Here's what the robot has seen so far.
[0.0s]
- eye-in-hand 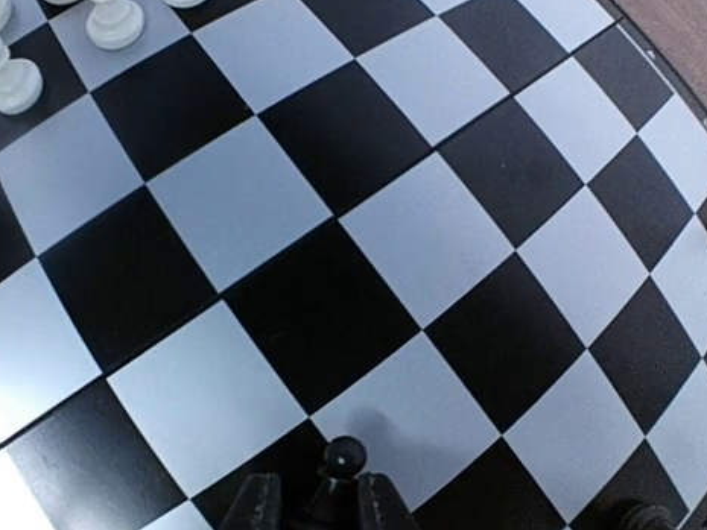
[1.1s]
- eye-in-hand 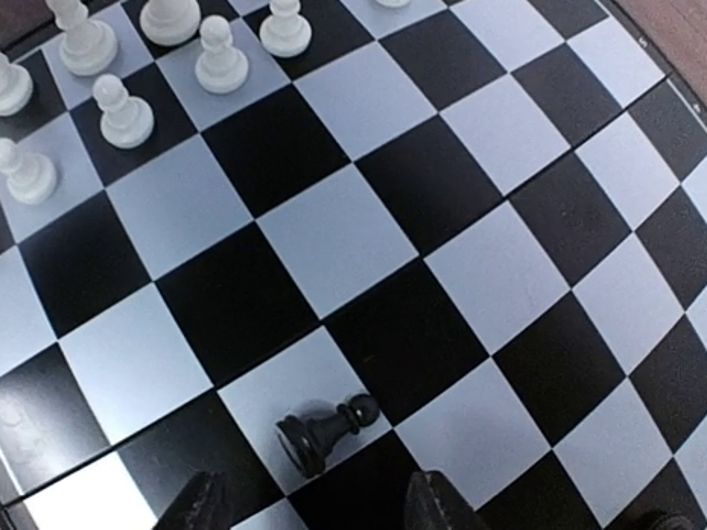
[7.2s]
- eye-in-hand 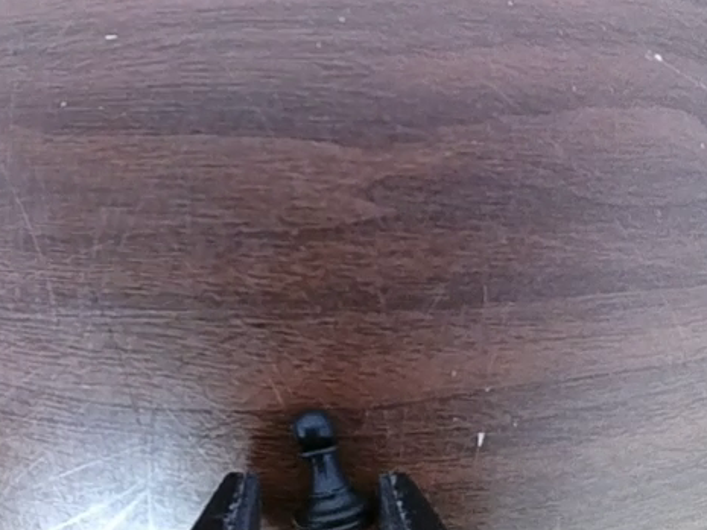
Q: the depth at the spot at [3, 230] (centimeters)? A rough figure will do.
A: 9 cm.
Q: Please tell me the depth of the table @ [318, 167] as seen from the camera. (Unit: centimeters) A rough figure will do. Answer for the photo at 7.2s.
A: 9 cm.
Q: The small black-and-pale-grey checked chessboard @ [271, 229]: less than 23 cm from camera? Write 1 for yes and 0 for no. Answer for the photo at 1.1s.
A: 1
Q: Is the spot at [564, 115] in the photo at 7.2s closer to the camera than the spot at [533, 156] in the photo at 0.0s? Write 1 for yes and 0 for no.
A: 1
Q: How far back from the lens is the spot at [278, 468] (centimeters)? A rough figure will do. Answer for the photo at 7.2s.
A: 10 cm.
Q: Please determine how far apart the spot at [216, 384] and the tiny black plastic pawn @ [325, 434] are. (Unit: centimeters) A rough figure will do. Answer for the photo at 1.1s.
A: 3 cm.
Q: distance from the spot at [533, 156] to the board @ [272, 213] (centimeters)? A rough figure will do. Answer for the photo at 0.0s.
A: 7 cm.
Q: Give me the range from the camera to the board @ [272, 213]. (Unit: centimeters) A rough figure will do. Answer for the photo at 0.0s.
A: 12 cm.
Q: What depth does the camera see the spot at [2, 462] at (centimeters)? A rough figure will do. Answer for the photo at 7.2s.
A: 10 cm.
